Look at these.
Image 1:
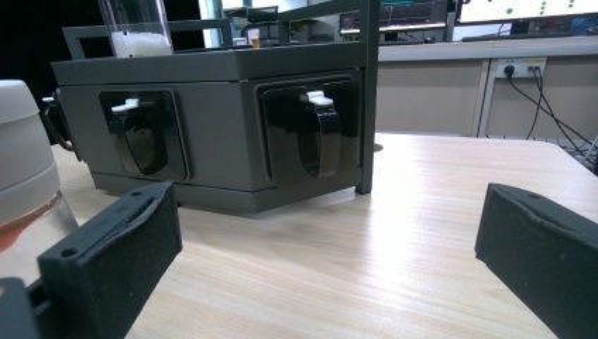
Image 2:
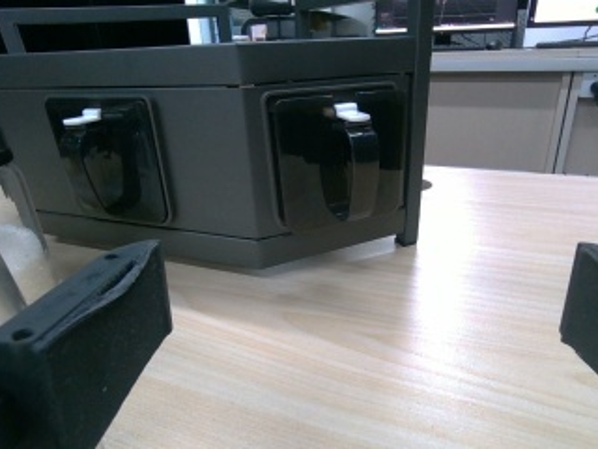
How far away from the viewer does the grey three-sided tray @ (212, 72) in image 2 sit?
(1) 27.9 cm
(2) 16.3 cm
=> 2
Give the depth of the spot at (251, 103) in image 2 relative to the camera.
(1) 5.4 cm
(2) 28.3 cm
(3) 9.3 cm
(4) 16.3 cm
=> 4
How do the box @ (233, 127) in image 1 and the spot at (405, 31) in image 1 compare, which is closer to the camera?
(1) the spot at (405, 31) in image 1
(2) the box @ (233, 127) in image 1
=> 2
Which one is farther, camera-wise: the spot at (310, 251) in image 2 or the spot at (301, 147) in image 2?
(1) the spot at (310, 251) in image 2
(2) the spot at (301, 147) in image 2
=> 1
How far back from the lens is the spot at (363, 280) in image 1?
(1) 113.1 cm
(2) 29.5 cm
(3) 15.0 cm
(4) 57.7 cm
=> 3
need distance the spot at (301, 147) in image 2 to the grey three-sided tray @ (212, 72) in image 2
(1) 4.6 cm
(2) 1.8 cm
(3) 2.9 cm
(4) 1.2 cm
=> 1
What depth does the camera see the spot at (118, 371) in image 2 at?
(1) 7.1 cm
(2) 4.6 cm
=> 1
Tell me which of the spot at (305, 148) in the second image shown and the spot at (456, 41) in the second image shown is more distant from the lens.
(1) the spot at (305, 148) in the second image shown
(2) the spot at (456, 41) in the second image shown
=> 2
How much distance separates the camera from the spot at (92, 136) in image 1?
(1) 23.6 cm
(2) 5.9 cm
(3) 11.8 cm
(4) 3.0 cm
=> 1
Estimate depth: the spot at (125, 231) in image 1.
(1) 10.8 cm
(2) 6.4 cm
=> 2
